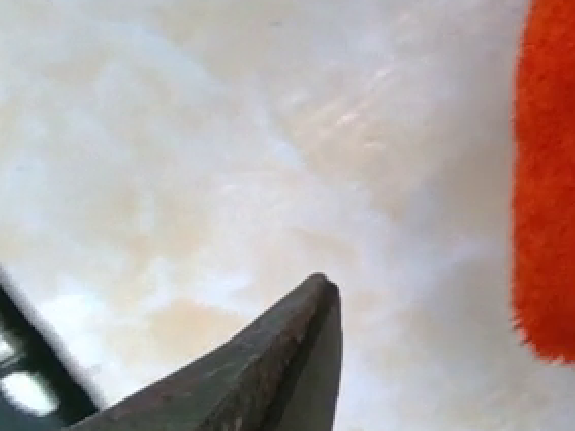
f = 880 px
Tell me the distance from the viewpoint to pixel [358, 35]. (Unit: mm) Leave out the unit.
171
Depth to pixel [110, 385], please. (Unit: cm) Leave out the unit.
20.9
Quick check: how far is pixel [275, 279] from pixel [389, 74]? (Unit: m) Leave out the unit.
0.050
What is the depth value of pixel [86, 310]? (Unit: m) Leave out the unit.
0.206
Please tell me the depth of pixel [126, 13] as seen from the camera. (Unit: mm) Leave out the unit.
185
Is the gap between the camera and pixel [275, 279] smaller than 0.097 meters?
No.
